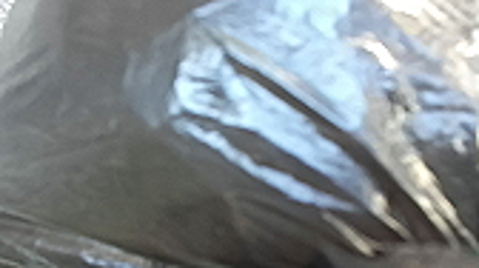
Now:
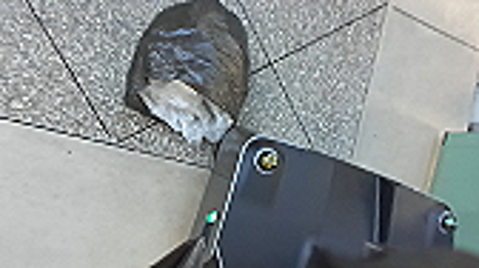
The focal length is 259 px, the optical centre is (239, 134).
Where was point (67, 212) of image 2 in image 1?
out of view
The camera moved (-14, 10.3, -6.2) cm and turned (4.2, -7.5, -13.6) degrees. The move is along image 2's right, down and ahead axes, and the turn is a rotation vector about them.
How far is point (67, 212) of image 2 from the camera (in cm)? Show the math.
Match in image 1: out of view, so can't triangulate
Estimated depth ≈ 70.8 cm
